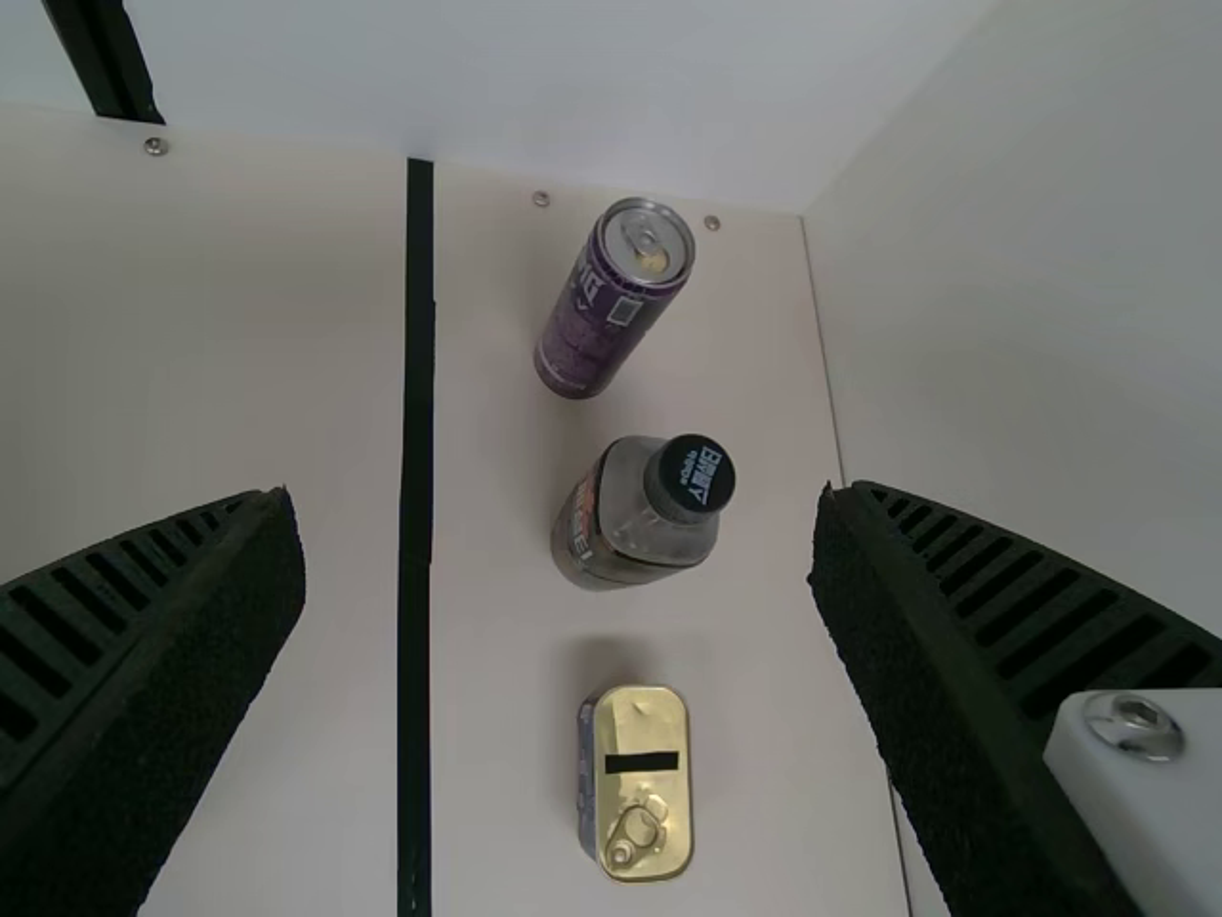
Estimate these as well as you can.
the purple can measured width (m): 0.05
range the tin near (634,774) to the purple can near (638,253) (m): 0.28
